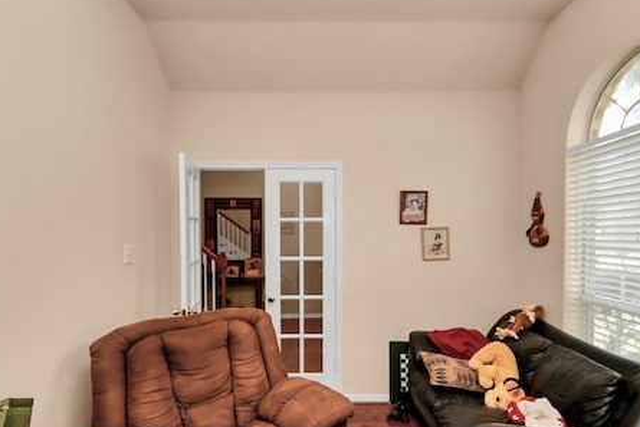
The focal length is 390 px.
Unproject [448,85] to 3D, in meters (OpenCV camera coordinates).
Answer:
(1.06, -1.04, 3.24)

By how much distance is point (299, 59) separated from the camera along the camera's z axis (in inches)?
120

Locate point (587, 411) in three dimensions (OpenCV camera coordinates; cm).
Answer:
(121, 90, 167)

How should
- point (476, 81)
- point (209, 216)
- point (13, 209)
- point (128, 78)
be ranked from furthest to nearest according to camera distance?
1. point (209, 216)
2. point (476, 81)
3. point (128, 78)
4. point (13, 209)

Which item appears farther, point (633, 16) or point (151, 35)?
point (151, 35)

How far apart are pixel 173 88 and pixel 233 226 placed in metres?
2.55

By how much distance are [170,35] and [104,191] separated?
1340 millimetres

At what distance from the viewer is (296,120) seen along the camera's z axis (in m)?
3.31

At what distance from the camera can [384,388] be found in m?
3.18

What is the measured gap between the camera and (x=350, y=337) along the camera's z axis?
322 centimetres

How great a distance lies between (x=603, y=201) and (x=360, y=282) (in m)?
1.79

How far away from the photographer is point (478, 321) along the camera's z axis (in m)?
3.21

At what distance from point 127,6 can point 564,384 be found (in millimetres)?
3340

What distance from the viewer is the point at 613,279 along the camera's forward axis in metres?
2.17

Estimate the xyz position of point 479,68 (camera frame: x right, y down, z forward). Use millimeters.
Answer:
(1256, -1124, 3092)

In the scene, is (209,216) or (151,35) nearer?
(151,35)

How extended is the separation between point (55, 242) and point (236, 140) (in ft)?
5.73

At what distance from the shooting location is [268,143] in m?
3.31

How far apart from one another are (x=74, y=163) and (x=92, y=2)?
0.90m

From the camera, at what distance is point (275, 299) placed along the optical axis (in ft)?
10.8

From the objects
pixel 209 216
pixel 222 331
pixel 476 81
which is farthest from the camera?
pixel 209 216

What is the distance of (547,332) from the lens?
8.09 feet

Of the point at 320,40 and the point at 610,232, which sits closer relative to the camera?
the point at 610,232
